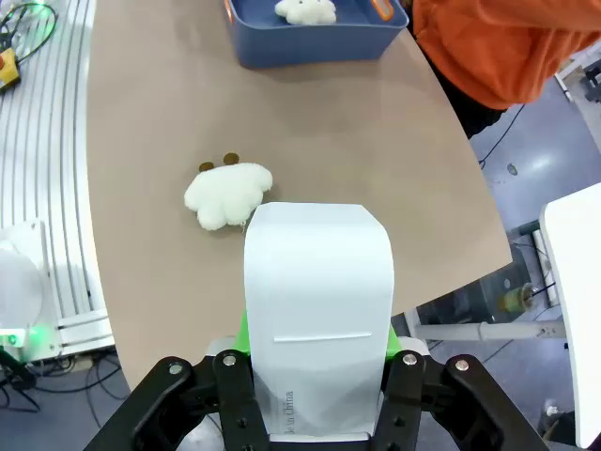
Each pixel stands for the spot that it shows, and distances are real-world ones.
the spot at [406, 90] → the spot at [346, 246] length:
53 cm
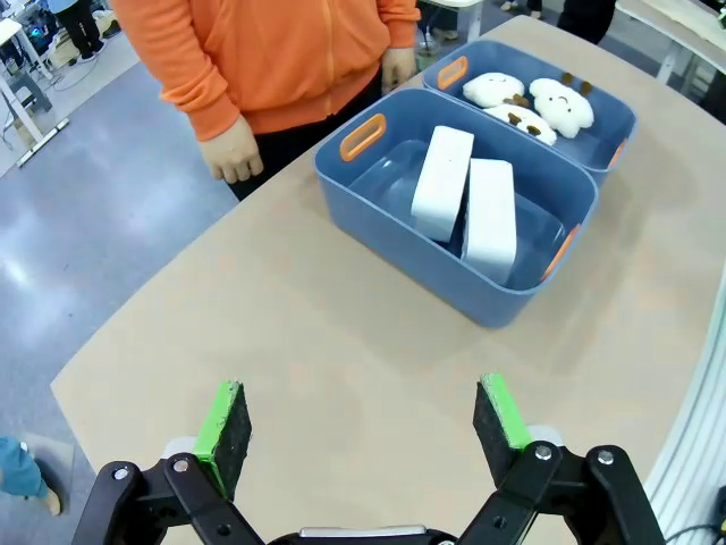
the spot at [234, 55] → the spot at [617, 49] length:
317 cm
